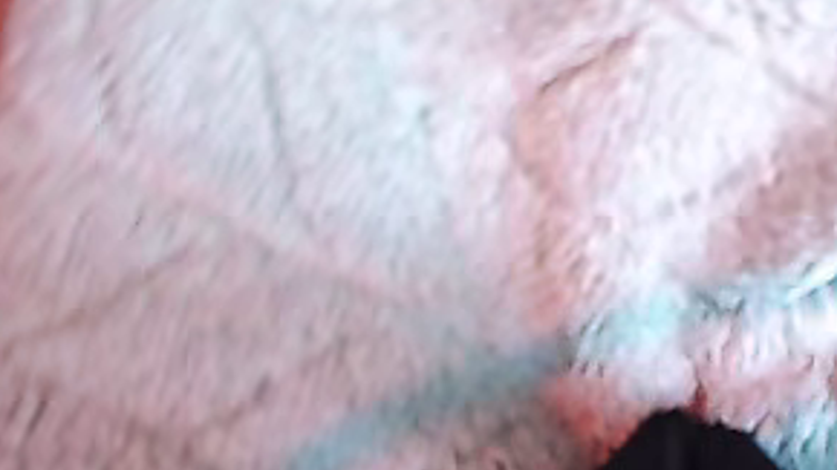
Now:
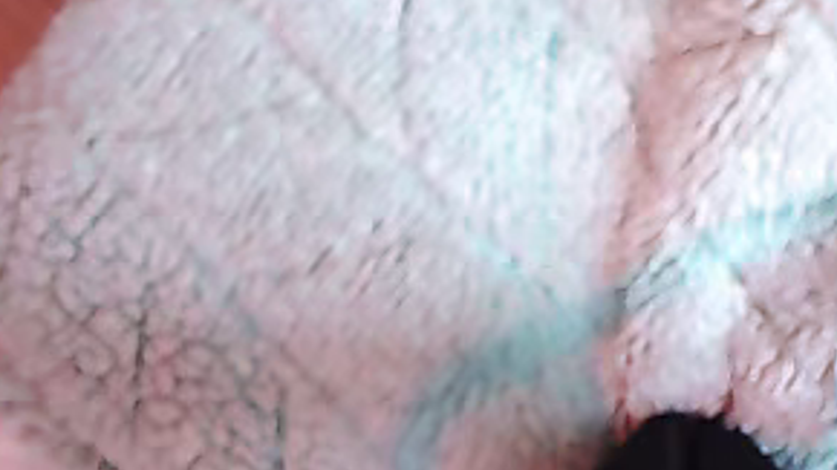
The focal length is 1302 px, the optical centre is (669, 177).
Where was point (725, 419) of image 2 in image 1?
moved
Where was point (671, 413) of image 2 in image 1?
moved
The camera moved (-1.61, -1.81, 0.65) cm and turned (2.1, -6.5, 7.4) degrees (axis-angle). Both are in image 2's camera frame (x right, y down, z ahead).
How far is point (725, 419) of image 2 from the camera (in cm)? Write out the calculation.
In image 1: it moved, so can't triangulate
Depth by eye ≈ 12.4 cm
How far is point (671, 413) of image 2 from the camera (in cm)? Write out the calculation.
In image 1: it moved, so can't triangulate
Depth by eye ≈ 12.3 cm
